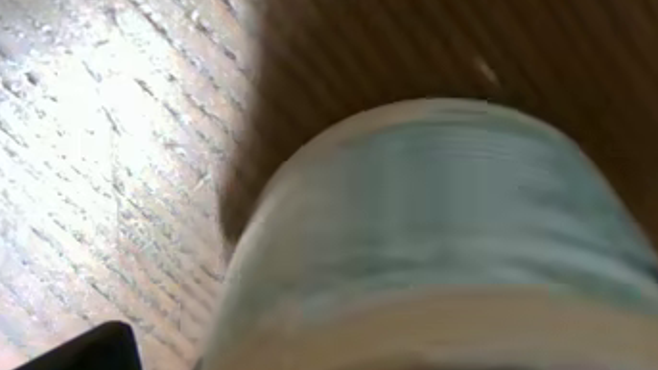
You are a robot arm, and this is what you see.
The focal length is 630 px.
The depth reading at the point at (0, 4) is 10 centimetres.
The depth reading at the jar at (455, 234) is 7 centimetres.
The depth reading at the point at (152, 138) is 11 centimetres.
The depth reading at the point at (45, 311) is 13 centimetres.
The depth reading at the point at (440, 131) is 9 centimetres.
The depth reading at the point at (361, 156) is 9 centimetres.
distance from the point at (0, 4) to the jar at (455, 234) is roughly 8 centimetres
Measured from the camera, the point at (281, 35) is 10 centimetres away.
